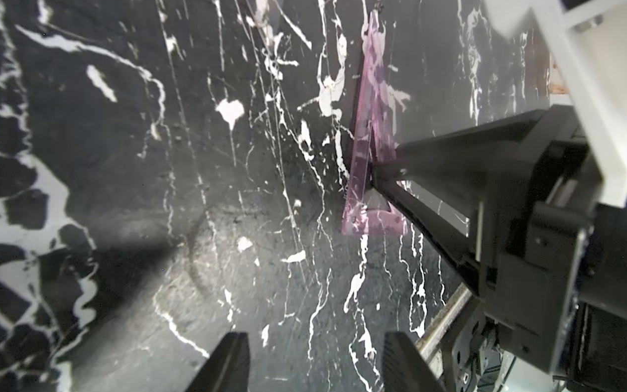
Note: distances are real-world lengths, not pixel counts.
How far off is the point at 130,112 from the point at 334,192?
0.101m

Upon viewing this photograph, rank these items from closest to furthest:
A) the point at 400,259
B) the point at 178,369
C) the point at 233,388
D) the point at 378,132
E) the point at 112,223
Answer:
the point at 233,388 < the point at 112,223 < the point at 178,369 < the point at 378,132 < the point at 400,259

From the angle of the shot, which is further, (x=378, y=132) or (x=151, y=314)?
(x=378, y=132)

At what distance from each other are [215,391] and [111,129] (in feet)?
0.250

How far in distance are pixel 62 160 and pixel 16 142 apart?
1.1 cm

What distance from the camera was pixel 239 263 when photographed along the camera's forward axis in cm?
14.1

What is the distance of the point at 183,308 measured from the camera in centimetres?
12.7

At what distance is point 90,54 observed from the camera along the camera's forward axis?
0.314 ft

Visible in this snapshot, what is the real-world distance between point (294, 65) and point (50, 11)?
0.086 metres

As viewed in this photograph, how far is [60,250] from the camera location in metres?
0.099

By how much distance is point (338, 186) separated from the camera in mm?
175

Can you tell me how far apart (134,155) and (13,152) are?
0.095 ft

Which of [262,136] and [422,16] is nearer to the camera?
[262,136]

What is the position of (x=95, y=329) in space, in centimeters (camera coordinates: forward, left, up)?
(10.8, 6.7, -3.8)

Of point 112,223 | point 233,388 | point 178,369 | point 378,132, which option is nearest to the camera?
point 233,388

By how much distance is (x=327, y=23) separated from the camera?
156mm

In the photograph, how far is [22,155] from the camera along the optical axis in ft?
0.293

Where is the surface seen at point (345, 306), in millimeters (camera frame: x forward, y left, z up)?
(191, -18, -56)

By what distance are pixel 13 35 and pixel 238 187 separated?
78 mm

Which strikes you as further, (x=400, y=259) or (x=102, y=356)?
(x=400, y=259)

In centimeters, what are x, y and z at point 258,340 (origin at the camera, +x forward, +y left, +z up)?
(15.3, 2.4, -5.8)

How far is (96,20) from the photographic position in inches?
3.74

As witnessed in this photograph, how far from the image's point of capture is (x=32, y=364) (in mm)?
99
